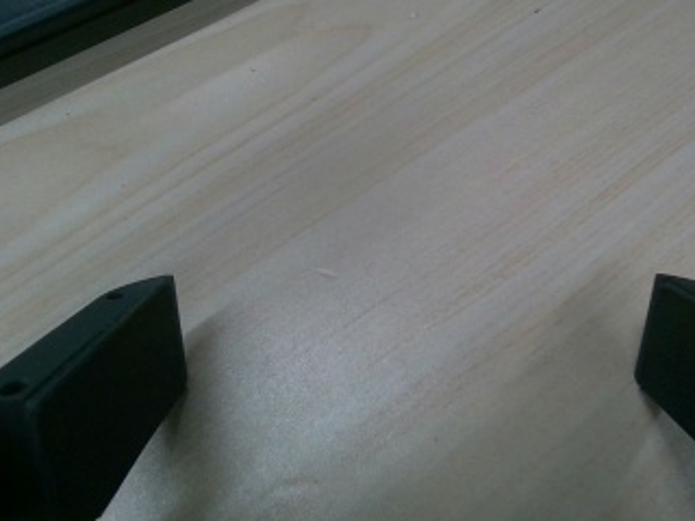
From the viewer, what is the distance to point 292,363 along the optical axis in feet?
0.405

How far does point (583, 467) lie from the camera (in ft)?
0.365

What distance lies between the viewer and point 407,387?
0.123 meters

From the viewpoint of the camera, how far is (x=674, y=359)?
83mm

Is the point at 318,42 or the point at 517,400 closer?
the point at 517,400

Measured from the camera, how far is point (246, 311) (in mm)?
132

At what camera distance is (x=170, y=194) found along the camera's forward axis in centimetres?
15.0

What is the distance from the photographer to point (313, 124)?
0.162 metres

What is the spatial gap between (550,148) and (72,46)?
0.599 ft

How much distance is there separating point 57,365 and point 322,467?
7.3 centimetres

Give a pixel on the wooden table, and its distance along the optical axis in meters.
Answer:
[407,380], 0.123 meters

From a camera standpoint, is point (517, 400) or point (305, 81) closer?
point (517, 400)

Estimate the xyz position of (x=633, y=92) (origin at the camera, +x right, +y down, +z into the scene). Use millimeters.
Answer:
(103, -61, 166)

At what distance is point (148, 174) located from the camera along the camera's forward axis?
0.154 metres

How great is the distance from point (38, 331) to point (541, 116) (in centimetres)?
17.0

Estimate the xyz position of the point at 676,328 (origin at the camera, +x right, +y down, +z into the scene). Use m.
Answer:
(0.059, 0.012, 0.082)

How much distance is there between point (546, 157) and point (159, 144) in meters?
0.129
